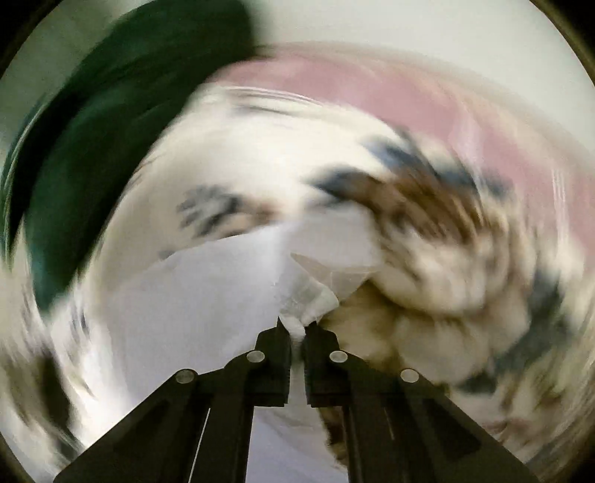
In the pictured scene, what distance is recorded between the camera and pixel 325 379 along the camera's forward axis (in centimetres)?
6.8

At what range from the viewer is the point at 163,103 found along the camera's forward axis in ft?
0.78

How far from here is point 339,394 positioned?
0.06 meters

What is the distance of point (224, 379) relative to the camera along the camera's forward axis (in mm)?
63

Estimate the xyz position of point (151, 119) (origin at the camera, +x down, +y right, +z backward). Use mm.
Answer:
(-179, -201, -232)

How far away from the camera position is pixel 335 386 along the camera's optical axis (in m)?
0.06

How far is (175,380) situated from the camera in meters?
0.06

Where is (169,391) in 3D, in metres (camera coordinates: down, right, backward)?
(0.045, -0.040, -0.052)

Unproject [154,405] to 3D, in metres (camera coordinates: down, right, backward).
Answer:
(0.047, -0.042, -0.045)

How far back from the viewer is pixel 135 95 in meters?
0.20

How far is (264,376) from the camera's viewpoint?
69mm

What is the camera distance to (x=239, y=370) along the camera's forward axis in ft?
0.22
